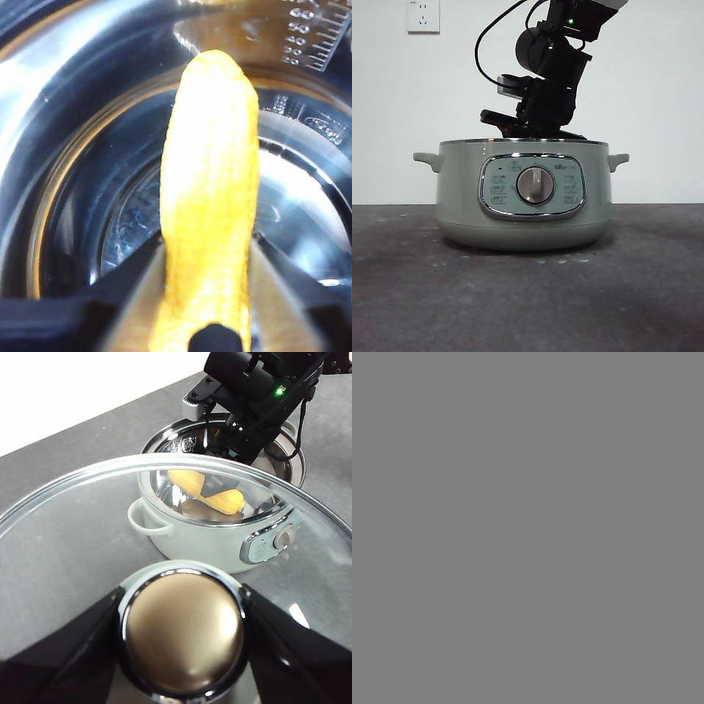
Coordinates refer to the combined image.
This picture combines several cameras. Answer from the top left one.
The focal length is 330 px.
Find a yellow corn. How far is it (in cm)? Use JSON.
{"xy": [209, 184], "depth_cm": 10.8}
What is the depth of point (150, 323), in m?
0.10
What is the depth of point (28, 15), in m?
0.11
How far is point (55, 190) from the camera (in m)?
0.17
